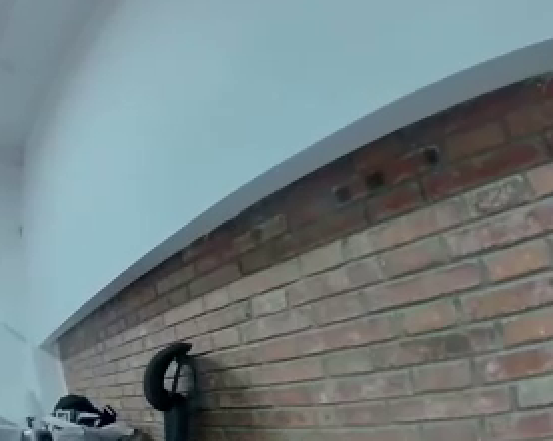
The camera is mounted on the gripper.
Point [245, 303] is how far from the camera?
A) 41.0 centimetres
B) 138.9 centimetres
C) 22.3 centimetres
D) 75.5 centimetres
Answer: D
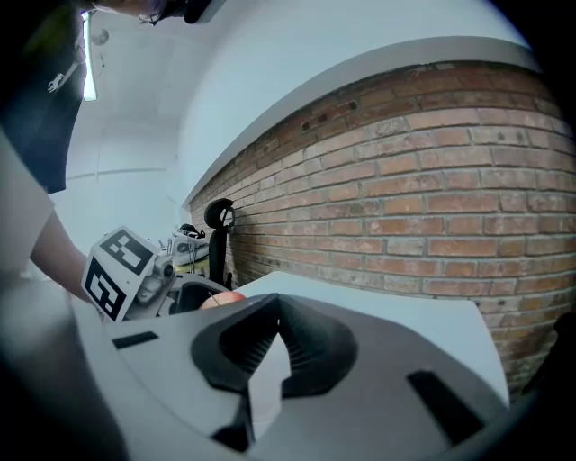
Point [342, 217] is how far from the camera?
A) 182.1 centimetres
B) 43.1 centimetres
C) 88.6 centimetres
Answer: B
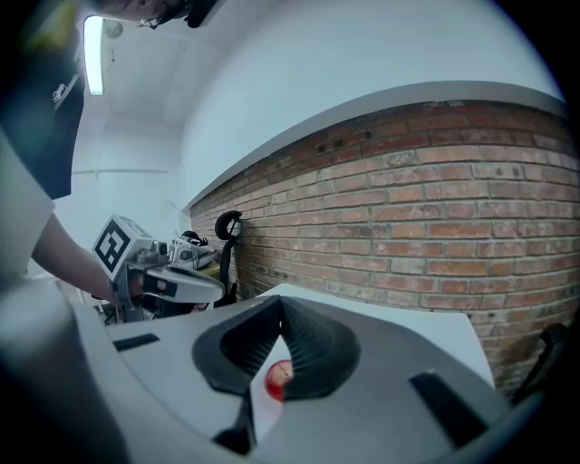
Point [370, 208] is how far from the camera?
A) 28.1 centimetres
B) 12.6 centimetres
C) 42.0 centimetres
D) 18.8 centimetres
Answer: C
